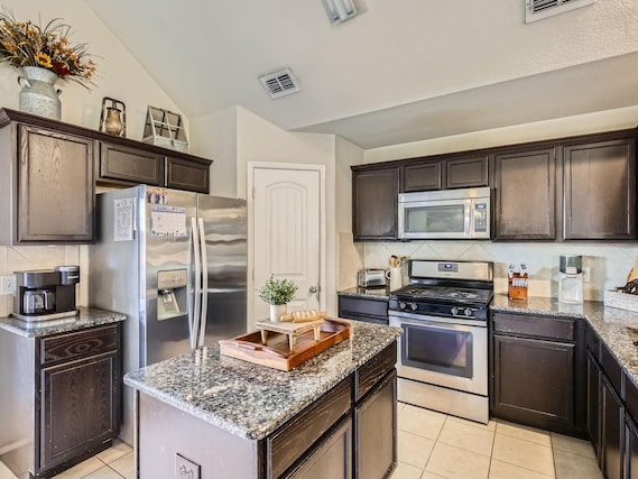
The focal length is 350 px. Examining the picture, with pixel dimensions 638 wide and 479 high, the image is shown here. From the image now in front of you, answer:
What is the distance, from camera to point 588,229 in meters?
2.75

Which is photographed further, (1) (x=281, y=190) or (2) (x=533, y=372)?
(1) (x=281, y=190)

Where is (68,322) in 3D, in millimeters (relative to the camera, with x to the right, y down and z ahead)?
(-1601, 532, 2235)

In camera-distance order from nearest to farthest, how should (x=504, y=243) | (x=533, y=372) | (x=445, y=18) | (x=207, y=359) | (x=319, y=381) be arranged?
(x=319, y=381) < (x=207, y=359) < (x=445, y=18) < (x=533, y=372) < (x=504, y=243)

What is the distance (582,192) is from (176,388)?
312 centimetres

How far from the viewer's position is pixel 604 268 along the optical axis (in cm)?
292

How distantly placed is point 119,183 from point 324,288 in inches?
78.9

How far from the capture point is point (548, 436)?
256 centimetres

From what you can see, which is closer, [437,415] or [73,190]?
[73,190]

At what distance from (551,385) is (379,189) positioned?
2.21m

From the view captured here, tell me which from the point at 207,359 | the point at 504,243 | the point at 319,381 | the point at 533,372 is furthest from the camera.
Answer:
the point at 504,243

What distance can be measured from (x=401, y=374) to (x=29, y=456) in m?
2.66

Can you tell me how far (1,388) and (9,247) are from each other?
943 millimetres

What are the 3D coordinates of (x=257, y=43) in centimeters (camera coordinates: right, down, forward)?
(-47, -151, 269)

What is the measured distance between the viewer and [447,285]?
11.5 ft

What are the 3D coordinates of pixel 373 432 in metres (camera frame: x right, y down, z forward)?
(0.28, 0.97, 1.75)

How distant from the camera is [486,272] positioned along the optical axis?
3.30 meters

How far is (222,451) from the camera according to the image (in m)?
1.12

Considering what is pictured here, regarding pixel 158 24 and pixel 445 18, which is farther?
pixel 158 24

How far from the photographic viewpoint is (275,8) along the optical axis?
7.94ft

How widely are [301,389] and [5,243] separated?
2.29m

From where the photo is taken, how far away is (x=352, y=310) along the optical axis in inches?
136

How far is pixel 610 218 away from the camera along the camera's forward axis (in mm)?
2672
